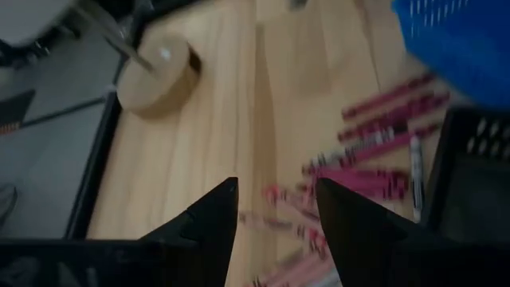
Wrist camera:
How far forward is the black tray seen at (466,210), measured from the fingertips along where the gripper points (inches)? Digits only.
2.7
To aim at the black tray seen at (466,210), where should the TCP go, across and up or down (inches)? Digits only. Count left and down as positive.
-5.8, +2.2
